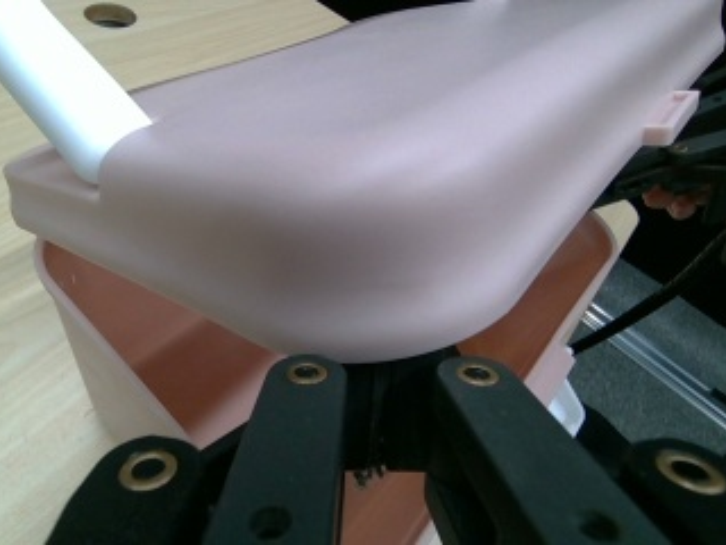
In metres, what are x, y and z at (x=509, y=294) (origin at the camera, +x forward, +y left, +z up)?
(0.092, -0.026, -0.004)

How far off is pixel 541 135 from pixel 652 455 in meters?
0.062

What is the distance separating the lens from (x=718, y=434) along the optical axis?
1246 millimetres

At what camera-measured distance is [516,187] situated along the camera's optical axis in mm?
92

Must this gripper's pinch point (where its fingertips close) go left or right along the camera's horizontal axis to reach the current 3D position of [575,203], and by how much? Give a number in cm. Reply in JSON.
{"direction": "right", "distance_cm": 4.9}

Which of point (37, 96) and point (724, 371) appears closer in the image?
point (37, 96)

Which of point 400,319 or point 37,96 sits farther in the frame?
point 37,96

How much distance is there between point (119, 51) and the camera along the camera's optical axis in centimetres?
44.0

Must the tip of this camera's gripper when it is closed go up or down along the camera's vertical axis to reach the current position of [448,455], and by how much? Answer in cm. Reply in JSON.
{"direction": "down", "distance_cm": 2.0}

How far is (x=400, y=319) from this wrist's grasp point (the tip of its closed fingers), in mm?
33

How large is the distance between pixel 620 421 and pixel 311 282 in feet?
4.295

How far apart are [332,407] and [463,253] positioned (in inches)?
1.38

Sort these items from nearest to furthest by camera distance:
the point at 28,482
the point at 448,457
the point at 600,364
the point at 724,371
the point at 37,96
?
the point at 448,457 < the point at 37,96 < the point at 28,482 < the point at 600,364 < the point at 724,371

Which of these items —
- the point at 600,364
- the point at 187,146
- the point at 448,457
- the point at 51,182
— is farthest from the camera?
the point at 600,364

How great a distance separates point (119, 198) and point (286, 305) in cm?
5.6

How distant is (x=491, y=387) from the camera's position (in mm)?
72

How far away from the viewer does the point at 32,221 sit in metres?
0.160

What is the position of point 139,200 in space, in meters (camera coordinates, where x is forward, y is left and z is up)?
(0.101, 0.048, 0.015)

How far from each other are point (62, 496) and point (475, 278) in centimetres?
23.2

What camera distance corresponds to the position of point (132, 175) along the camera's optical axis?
10.2 centimetres

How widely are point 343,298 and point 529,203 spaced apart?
0.042 metres

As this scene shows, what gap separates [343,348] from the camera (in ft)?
0.271

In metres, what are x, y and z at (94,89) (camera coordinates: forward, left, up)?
(0.128, 0.073, 0.050)

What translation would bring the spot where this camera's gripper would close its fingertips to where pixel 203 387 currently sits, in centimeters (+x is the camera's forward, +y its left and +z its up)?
(15.3, 8.9, -5.6)

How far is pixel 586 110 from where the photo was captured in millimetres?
123

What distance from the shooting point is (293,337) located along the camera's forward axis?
0.085 m

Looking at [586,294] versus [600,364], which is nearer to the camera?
[586,294]
